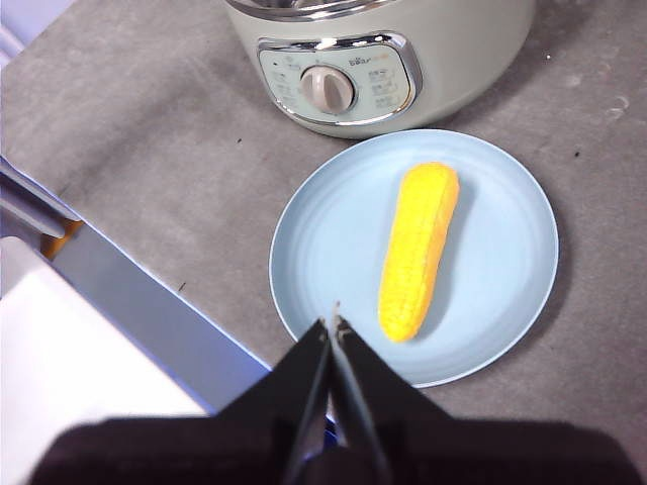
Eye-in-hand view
(1) Does the corn @ 428,196 surpass 0.06 m in width? (Y/N)
Solution: N
(2) How far from the corn @ 428,196 is the plate @ 497,268 in m?
Solution: That's roughly 0.068 m.
(3) depth from camera for the plate @ 497,268
In m, please.
Solution: 0.309 m.
